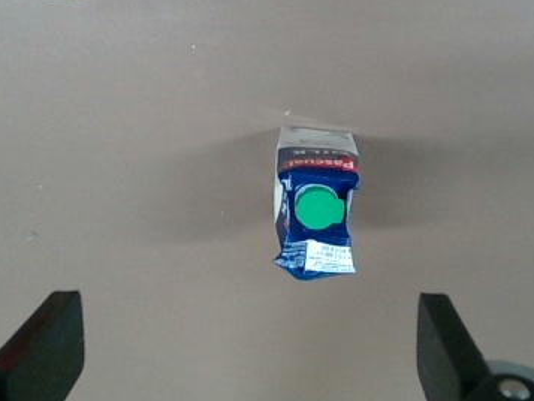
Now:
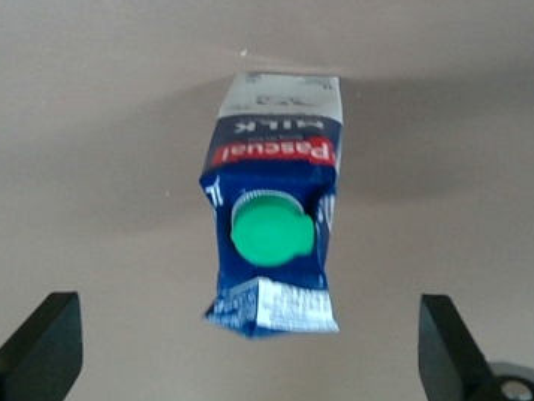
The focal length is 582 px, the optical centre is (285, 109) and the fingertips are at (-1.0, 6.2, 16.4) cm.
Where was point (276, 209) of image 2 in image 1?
[323, 194]
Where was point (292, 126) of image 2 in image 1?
[329, 153]
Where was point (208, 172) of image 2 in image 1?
[282, 172]
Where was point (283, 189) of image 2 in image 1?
[326, 184]
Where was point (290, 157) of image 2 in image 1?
[331, 166]
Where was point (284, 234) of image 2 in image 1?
[327, 209]
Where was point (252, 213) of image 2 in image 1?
[307, 196]
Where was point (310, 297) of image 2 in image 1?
[340, 251]
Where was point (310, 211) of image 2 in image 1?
[342, 197]
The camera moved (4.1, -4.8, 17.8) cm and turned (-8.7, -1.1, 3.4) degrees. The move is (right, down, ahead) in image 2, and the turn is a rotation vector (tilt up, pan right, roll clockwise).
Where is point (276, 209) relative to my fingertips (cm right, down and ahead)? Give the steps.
Match in image 1: (323, 194)
Lens distortion: small
Corrected for the turn = (323, 194) rotated by (8.7, 1.1, -3.4) degrees = (336, 102)
Disparity in y = 102 − 209 = -107 px
Pixels from centre = 102 − 109 = -7 px
Depth = (focal length × move down − pixels from centre × move ahead) / disparity = (582 × (-4.8) − (-7) × 17.8) / (-107) = (-2793.6 − (-124.6)) / (-107) = -2669 / (-107) = 24.9 cm
Right of the camera = (x − centre x) × depth / focal length = (276 − 285) × 24.9 / 582 = -0.4 cm
Down from the camera = (y − centre y) × depth / focal length = (209 − 109) × 24.9 / 582 = 4.3 cm
Offset = (right, down, depth) − fingertips = (-0.4, 4.3, 24.9) − (-1.0, 6.2, 16.4) = (0.6, -1.9, 8.5) cm
Is that point where the fingertips would close? no
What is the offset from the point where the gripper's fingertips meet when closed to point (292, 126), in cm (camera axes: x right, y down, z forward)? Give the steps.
Match in image 1: (329, 153)
Lens distortion: small
Corrected for the turn = (329, 153) rotated by (8.7, 1.1, -3.4) degrees = (340, 61)
Disparity in y = 61 − 126 = -65 px
Pixels from centre = 61 − 109 = -48 px
Depth = (focal length × move down − pixels from centre × move ahead) / disparity = (582 × (-4.8) − (-48) × 17.8) / (-65) = (-2793.6 − (-854.4)) / (-65) = -1939.2 / (-65) = 29.8 cm
Right of the camera = (x − centre x) × depth / focal length = (292 − 285) × 29.8 / 582 = 0.4 cm
Down from the camera = (y − centre y) × depth / focal length = (126 − 109) × 29.8 / 582 = 0.9 cm
Offset = (right, down, depth) − fingertips = (0.4, 0.9, 29.8) − (-1.0, 6.2, 16.4) = (1.4, -5.3, 13.4) cm
Is that point where the fingertips would close? no
